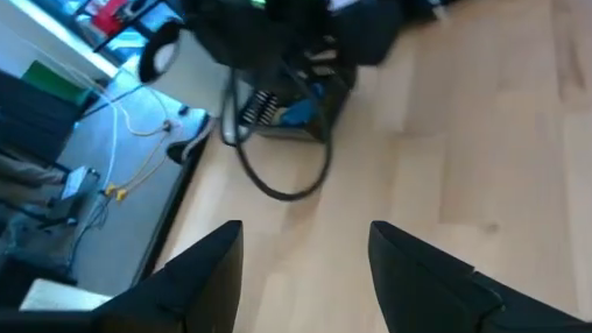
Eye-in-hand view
1. What's the z-distance of pixel column 93, row 77 from the camera, in feet? A rough figure will do. Just the number.
15
2. What is the true 3D distance from pixel column 13, row 199 to pixel column 343, row 182, in feet? A rough figure will do. Just the number.
13
3. What's the depth to pixel column 14, row 118, in feet? A rough figure will do. Just the number.
13
4. Looking at this photo, what's the depth of pixel column 65, row 206, in feet? A rough figure will do. Just the number.
11
5. How far off is pixel column 177, row 117 from whoever took this picture, in feet? A rough figure will do. Just the number.
10
6. What's the as-the-crow-flies distance from pixel column 577, row 316 to pixel column 93, row 77, in feet? A rough figure will do. Just the number.
17
7. How far does the camera sit from pixel column 13, row 199, in feet? A rough figure will do. Just the number.
11
8. Looking at this photo, would you say pixel column 577, row 316 is nearer to the camera than pixel column 343, row 182? Reply YES or NO.
YES.
